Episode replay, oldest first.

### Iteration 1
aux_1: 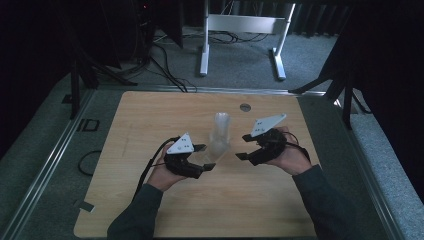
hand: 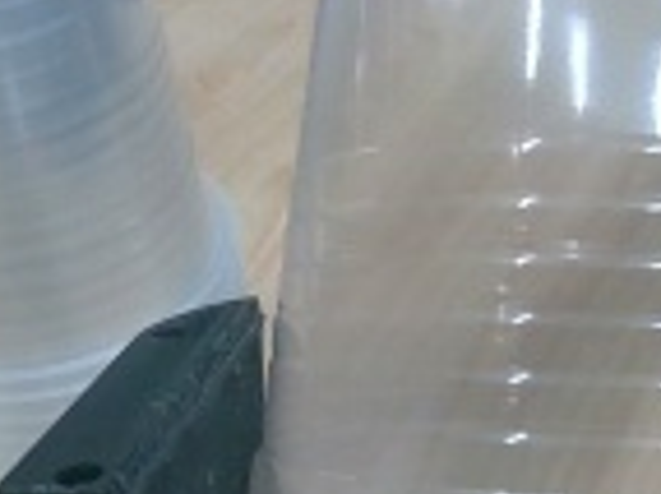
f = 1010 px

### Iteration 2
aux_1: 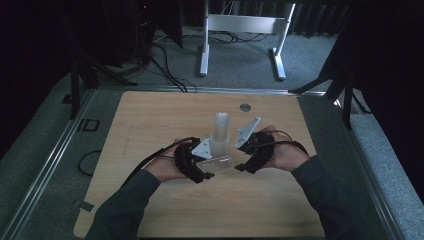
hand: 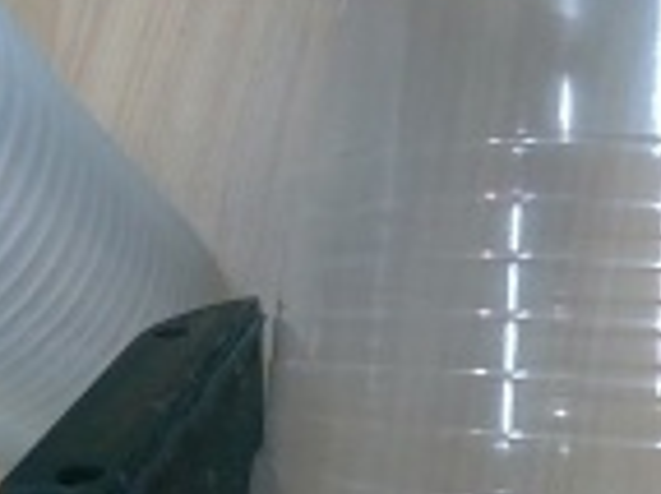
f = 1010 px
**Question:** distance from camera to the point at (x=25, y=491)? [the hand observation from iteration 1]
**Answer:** Its depth is about 7.2 cm.

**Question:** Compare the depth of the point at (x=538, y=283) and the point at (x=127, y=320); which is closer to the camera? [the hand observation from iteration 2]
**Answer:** The point at (x=538, y=283) is nearer the lens.

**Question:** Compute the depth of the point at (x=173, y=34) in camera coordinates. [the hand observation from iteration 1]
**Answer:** I'd say 45.8 cm.

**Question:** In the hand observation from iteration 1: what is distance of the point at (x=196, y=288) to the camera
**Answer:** 18.6 cm from the camera.

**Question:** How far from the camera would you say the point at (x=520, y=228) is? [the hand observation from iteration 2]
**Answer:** Maybe 6.9 cm.

